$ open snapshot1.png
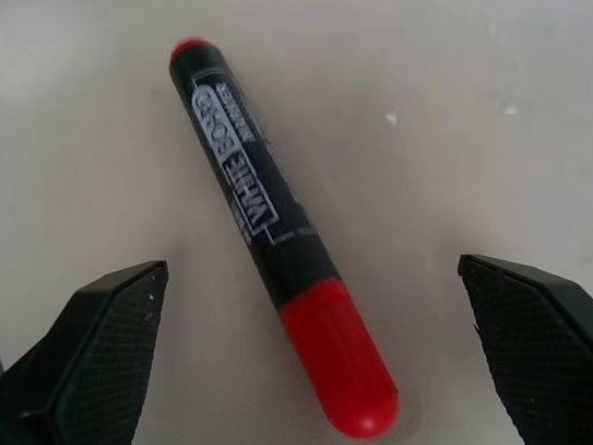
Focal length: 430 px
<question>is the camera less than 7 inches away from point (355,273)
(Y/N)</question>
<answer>Y</answer>
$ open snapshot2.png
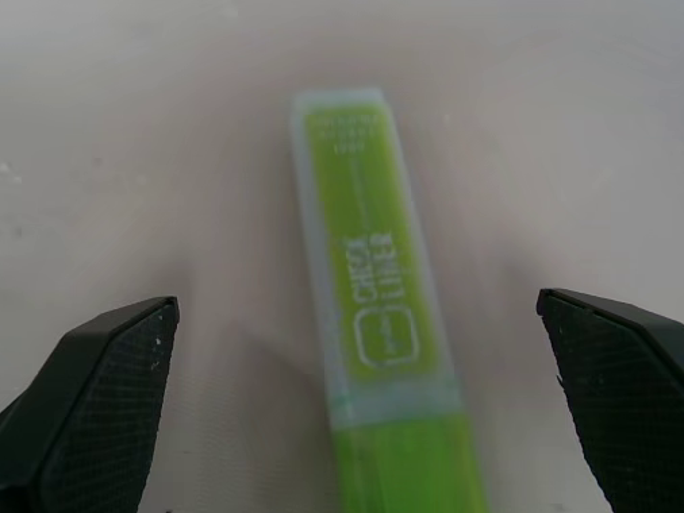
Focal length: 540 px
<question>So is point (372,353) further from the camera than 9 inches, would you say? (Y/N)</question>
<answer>N</answer>
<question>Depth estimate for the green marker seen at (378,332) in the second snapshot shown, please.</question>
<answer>About 4.3 inches</answer>
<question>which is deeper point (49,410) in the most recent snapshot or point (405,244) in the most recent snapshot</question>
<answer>Point (405,244) in the most recent snapshot</answer>
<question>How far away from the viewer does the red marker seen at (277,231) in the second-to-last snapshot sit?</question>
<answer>About 4.5 inches</answer>
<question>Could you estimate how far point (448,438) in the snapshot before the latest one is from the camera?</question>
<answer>About 3.9 inches</answer>
